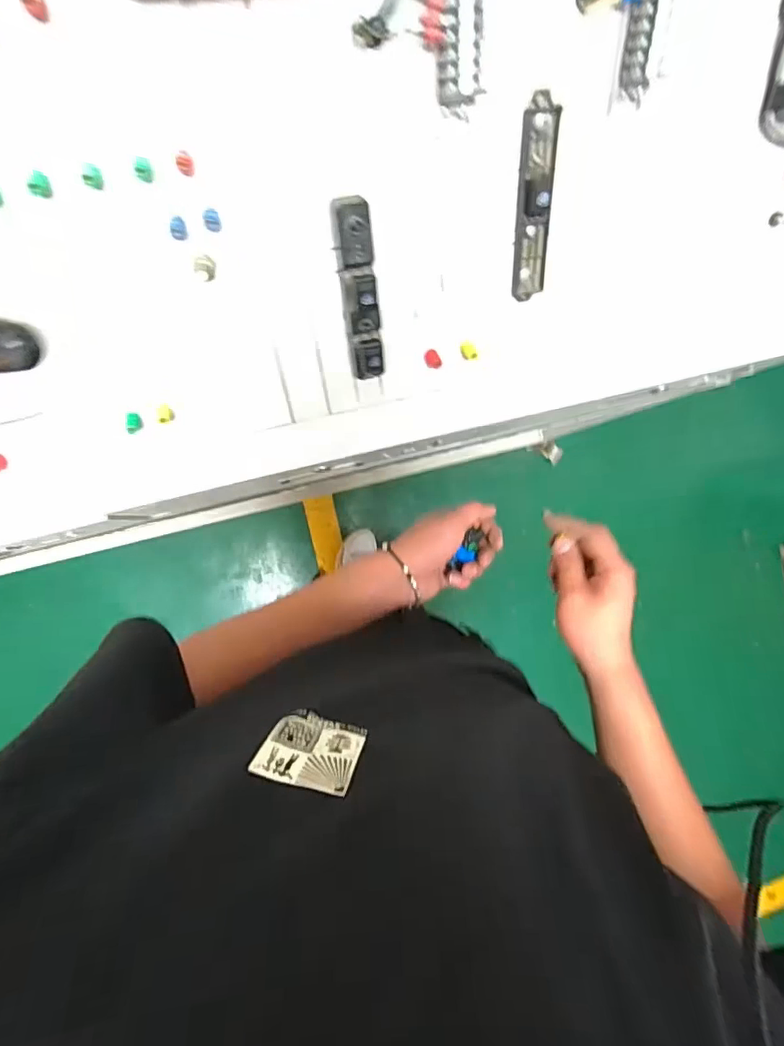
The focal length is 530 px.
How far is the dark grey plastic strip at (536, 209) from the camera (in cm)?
43.1
